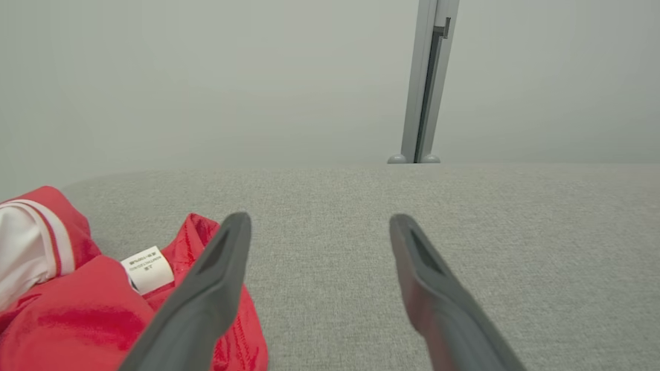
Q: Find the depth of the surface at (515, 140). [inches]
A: Around 29.1 inches.
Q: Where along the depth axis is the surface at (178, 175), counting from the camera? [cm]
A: About 44.0 centimetres from the camera.
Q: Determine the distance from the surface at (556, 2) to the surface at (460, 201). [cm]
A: I'd say 48.5 centimetres.
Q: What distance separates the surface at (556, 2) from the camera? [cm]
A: The camera is 61.4 centimetres from the surface at (556, 2).
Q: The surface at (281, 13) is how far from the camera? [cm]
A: The depth is 62.5 centimetres.
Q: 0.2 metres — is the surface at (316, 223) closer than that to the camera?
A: No
